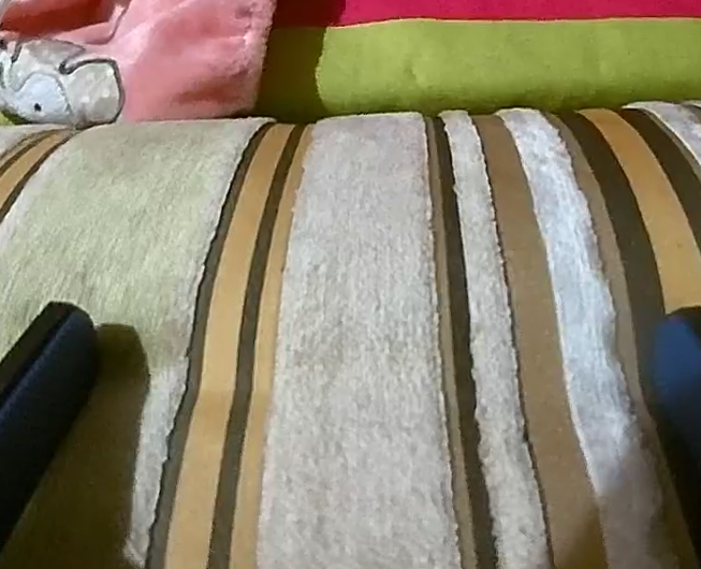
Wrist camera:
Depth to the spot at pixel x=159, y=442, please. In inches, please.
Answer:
roughly 4.2 in
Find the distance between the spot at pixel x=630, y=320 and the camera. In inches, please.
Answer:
roughly 4.6 in
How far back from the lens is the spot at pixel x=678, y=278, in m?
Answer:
roughly 0.121 m
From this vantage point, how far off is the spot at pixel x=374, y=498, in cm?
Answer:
roughly 9.8 cm
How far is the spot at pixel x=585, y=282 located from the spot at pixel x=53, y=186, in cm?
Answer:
roughly 11.8 cm
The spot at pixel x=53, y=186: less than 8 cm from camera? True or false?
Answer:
false
